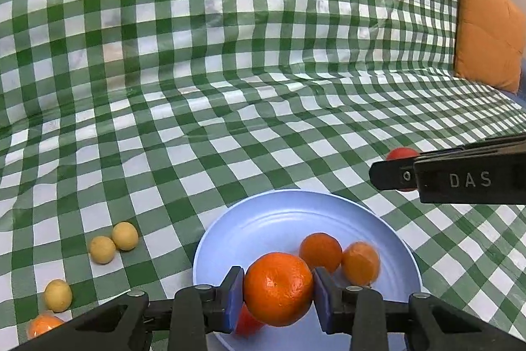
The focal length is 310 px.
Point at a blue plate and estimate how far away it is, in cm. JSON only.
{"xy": [273, 220], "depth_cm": 31.0}
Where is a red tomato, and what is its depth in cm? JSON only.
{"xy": [248, 326], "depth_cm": 21.8}
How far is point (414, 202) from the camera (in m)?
0.377
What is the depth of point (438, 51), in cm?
82.2
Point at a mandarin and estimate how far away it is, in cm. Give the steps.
Position in the image: (361, 264)
Edge pixels: (341, 263), (380, 263)
Size in pixels = 380 - 341 = 39 px
Real size ≈ 3.4 cm
Depth = focal length × real size / size in pixels = 310 × 3.4 / 39 = 27.0 cm
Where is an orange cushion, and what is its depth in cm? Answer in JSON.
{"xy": [491, 34], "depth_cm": 82.5}
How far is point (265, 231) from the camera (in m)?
0.301
